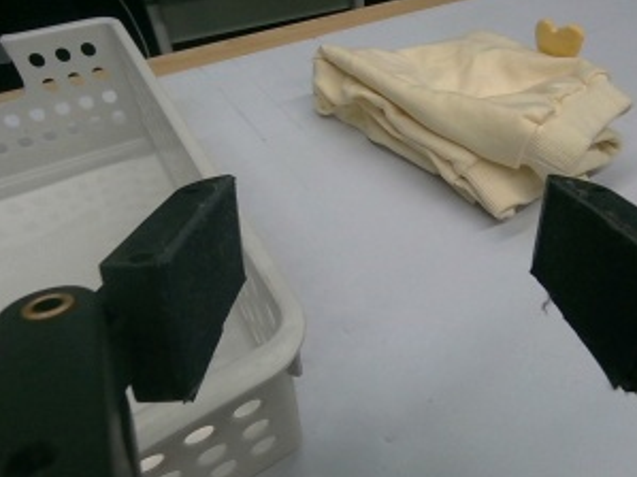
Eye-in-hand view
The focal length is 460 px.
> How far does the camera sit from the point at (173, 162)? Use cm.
25.5 cm
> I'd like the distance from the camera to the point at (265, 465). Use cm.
17.4 cm
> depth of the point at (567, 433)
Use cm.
17.3 cm
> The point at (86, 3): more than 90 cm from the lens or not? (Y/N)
Y
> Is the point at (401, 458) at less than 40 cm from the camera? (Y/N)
Y
